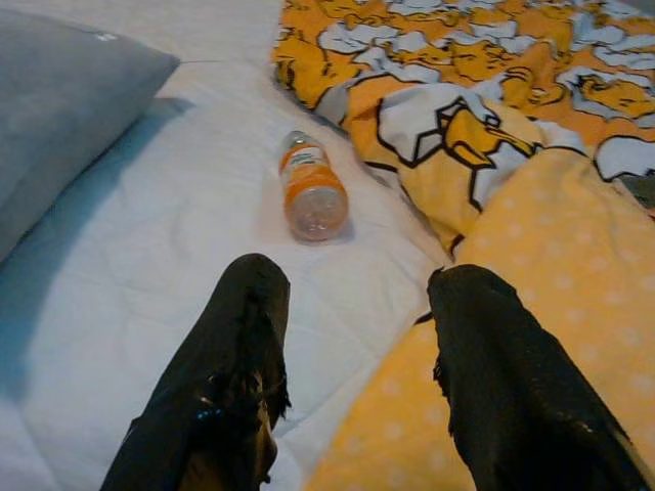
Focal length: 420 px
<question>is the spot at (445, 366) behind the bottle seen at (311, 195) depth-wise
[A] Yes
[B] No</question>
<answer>[B]</answer>
